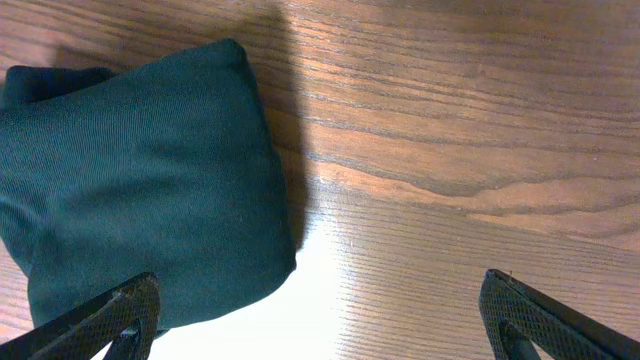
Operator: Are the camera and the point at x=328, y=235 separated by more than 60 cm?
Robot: no
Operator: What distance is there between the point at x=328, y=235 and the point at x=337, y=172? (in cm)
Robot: about 5.0 cm
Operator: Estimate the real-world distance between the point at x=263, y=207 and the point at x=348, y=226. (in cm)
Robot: about 8.0 cm
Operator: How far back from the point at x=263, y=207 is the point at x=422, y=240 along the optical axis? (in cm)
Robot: about 5.3 cm
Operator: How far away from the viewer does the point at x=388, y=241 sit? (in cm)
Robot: about 25.0 cm
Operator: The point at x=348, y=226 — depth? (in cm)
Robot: about 24.9 cm
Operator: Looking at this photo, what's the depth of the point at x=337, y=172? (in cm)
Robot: about 24.1 cm
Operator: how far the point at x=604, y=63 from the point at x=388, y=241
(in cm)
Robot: about 19.1 cm
